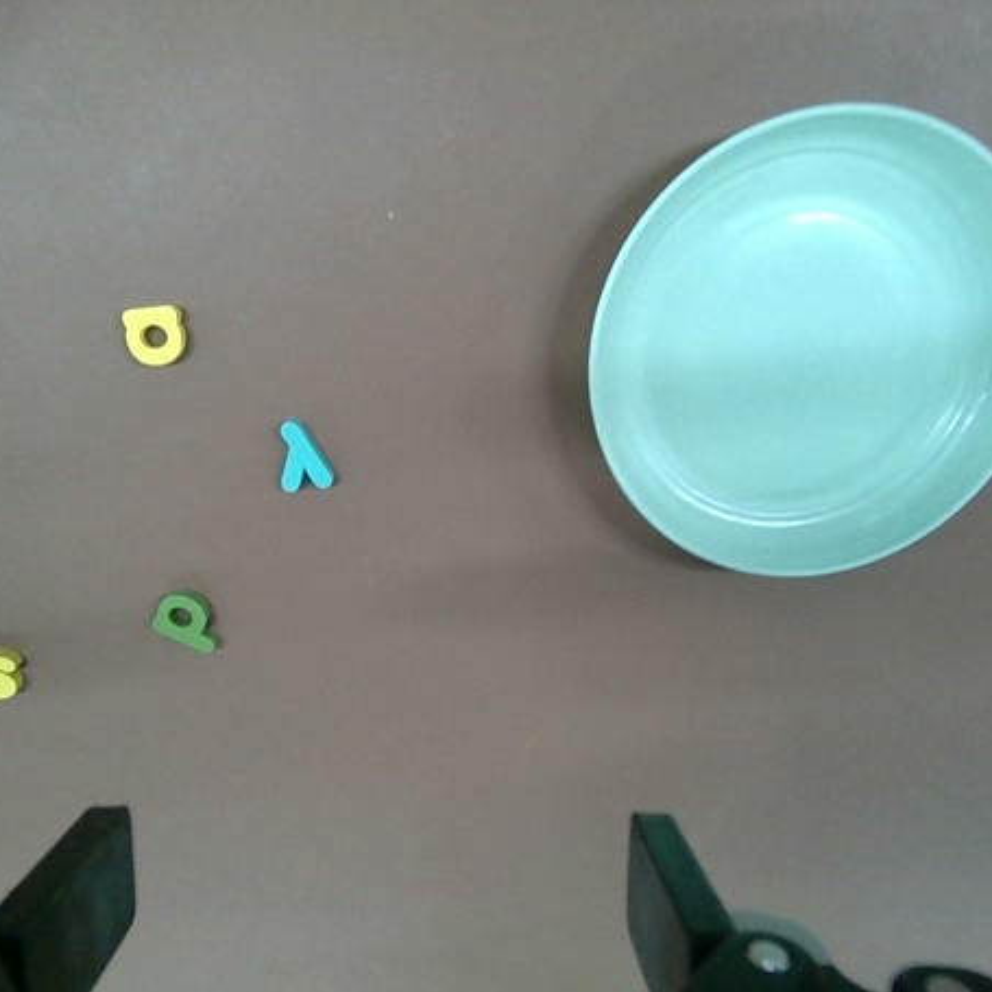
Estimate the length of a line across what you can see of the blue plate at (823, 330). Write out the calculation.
Real size ≈ 19.8 cm
Edges: (711, 561), (932, 118)
Apparent size = √((932 − 711)² + (561 − 118)²) = 495 px
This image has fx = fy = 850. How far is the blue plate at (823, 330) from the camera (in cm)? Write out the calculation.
Distance from the camera = focal length × real size / apparent size = 850 × 19.8 / 495 = 34.0 cm
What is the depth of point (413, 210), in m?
0.36
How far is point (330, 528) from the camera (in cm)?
40.5
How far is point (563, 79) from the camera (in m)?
0.34
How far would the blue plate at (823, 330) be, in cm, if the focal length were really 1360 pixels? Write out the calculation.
Distance from the camera = focal length × real size / apparent size = 1360 × 19.8 / 495 = 54.4 cm
